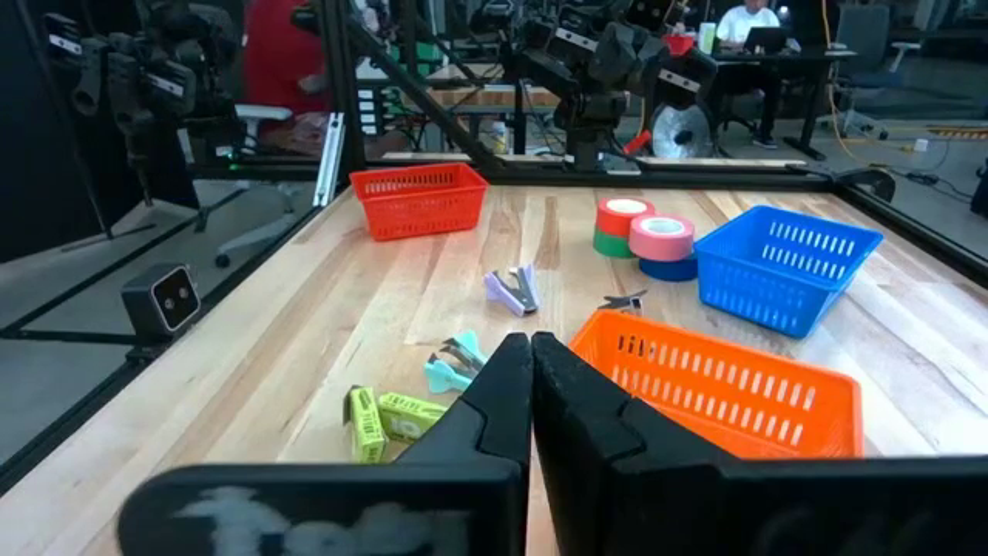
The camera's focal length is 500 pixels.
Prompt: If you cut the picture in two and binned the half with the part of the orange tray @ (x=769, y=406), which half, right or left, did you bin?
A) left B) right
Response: B

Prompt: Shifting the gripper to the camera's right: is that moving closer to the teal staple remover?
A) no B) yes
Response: A

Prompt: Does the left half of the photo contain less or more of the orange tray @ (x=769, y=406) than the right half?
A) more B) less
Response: B

